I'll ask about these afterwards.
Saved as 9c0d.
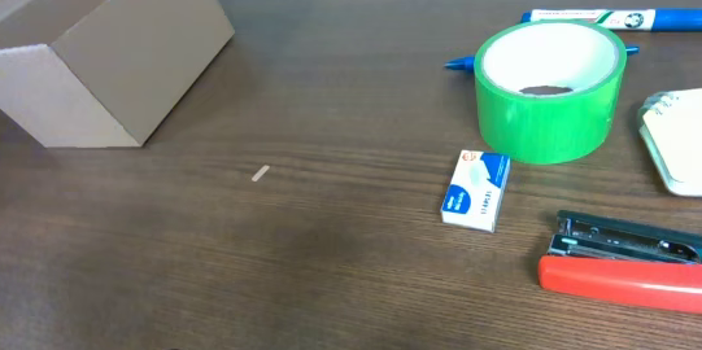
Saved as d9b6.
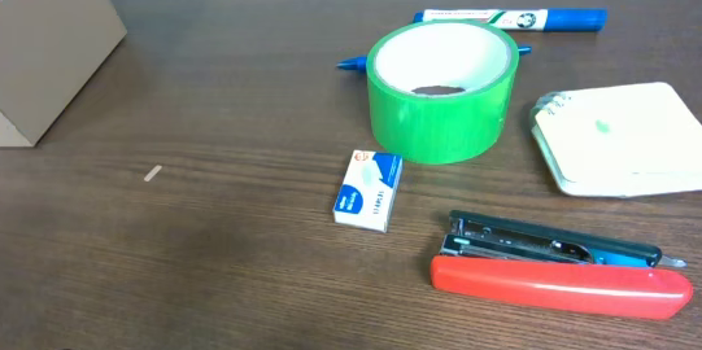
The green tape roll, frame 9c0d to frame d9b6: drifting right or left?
Left.

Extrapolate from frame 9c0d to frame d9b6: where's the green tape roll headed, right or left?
Left.

